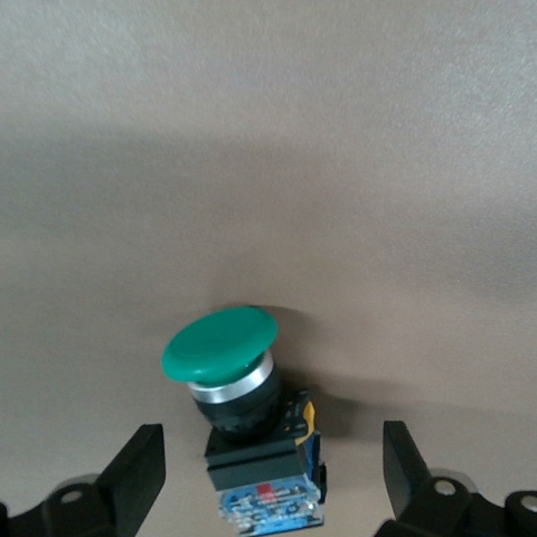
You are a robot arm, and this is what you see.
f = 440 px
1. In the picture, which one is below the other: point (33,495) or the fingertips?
point (33,495)
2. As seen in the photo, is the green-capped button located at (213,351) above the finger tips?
yes
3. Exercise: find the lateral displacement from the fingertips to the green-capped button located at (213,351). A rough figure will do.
18 mm to the left
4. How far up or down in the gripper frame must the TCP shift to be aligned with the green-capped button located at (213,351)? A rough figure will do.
40 mm up
